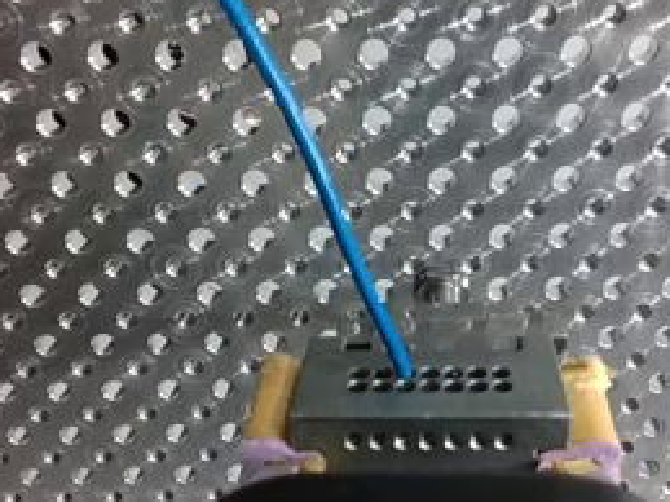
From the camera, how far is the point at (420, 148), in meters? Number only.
0.234
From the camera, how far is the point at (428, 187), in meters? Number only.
0.238
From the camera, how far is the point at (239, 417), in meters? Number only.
0.282
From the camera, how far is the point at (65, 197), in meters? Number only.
0.251
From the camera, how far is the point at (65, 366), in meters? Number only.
0.279
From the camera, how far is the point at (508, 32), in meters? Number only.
0.216
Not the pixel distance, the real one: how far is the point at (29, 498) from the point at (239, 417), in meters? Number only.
0.091
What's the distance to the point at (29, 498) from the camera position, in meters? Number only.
0.307
